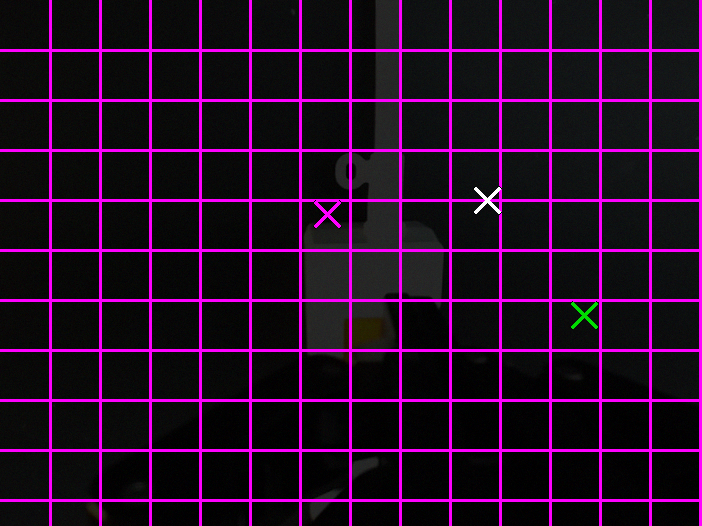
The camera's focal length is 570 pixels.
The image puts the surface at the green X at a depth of 27 cm.
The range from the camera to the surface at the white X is 25 cm.
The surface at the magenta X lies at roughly 24 cm from the camera.
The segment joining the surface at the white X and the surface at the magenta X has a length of 7 cm.
